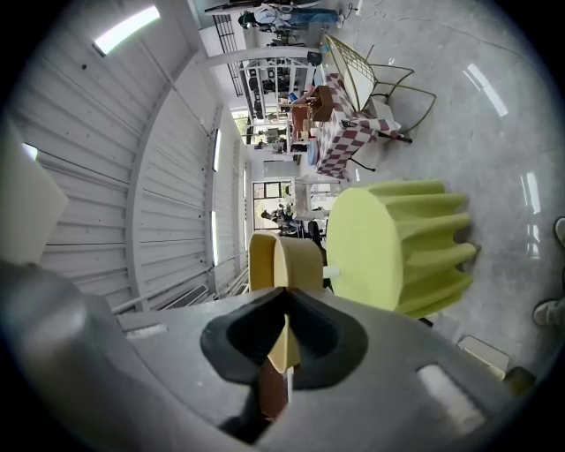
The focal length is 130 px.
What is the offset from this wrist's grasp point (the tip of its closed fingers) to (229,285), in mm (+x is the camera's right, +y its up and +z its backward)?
(-1696, -1824, -3615)

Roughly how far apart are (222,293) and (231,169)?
163.93 inches

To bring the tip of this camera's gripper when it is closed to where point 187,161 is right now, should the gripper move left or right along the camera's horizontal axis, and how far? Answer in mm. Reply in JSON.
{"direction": "left", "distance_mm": 2189}

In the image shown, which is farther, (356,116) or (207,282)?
(207,282)

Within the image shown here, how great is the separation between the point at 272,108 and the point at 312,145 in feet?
13.652

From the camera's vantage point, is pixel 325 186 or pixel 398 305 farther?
pixel 325 186

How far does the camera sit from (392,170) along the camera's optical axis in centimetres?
98.1

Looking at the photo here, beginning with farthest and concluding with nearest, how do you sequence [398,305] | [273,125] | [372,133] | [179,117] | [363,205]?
[273,125]
[179,117]
[372,133]
[363,205]
[398,305]

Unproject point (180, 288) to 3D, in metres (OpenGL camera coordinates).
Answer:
(-2.038, -1.239, -2.057)

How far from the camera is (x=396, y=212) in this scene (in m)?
0.322

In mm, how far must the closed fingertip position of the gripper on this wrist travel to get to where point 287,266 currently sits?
20

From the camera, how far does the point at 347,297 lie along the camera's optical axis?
56.3 cm

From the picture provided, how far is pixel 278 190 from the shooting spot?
15.774 feet

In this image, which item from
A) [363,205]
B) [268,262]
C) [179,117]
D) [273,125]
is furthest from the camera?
[273,125]

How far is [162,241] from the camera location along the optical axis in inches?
70.83

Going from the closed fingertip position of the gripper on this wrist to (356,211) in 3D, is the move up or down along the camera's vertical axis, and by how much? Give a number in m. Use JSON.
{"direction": "up", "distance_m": 0.106}

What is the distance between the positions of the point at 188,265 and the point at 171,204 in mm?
1304

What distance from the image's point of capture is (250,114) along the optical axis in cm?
361.0

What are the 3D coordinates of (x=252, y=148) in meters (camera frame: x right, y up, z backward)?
(-1.310, 2.976, -4.750)

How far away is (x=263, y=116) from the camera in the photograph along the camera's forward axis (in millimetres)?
3767

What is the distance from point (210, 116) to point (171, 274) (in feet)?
14.155

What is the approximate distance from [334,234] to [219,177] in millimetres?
4352

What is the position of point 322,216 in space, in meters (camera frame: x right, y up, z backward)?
(0.615, 0.129, -2.159)

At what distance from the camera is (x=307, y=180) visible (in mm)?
2203

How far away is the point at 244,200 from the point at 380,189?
15.537 ft

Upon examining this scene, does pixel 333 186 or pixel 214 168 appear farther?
pixel 214 168

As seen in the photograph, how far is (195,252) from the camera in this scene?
2724 millimetres
